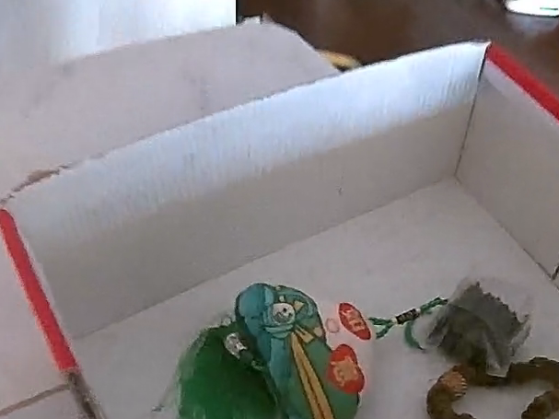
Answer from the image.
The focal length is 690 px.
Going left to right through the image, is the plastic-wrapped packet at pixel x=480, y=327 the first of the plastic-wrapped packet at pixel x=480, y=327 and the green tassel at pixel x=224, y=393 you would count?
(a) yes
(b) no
b

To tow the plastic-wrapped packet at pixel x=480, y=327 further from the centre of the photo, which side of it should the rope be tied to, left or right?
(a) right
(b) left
a

